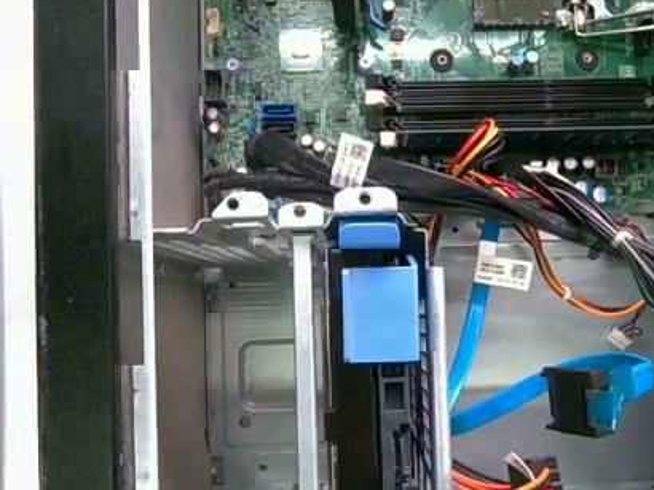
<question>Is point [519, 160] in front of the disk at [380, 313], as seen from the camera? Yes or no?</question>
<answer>No.</answer>
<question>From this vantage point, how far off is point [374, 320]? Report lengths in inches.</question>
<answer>6.7</answer>
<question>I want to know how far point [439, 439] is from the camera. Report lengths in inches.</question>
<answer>7.0</answer>
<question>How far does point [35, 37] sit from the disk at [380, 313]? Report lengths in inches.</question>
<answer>4.4</answer>
